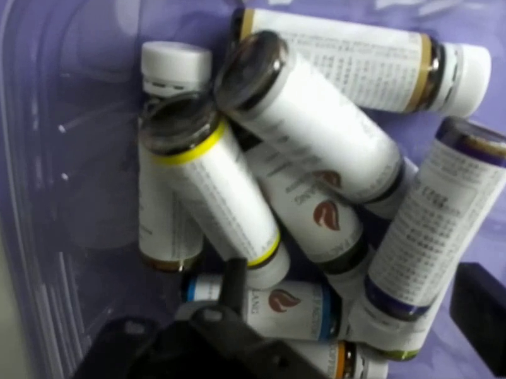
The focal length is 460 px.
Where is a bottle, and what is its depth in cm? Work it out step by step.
Position in the image: (279, 98)
Opposite edges: (292, 160), (342, 95)
Size in the image = √((342 − 292)² + (160 − 95)²) = 82 px
Physical size ≈ 2.2 cm
Distance = focal length × physical size / size in the image = 460 × 2.2 / 82 = 12.3 cm
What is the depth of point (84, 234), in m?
0.192
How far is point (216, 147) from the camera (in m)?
0.129
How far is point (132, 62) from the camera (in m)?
0.157
